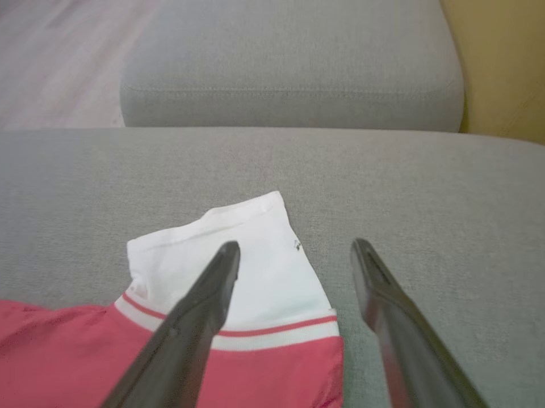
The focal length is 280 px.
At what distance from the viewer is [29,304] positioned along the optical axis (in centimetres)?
21.8

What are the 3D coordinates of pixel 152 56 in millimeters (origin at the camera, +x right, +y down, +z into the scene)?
(-192, -236, 479)

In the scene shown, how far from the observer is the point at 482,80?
385mm

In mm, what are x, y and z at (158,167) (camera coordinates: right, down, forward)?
(-114, -36, 293)

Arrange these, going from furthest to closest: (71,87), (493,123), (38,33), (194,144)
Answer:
(38,33)
(71,87)
(493,123)
(194,144)

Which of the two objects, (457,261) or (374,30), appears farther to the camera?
(374,30)

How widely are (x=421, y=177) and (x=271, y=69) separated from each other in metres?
0.28

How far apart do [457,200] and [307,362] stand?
0.18 meters

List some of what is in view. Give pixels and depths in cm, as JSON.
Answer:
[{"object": "white sleeve", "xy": [280, 283], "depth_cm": 19.1}]

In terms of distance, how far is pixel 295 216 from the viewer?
23.7 cm

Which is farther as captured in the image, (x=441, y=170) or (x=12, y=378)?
(x=441, y=170)

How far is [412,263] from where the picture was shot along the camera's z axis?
0.20 metres

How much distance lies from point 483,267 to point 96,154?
1.257 feet

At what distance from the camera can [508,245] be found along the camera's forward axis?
7.97 inches

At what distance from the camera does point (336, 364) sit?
0.16 metres

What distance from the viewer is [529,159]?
0.26 metres

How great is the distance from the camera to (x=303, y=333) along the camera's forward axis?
0.17 meters

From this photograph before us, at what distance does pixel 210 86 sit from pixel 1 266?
0.33m
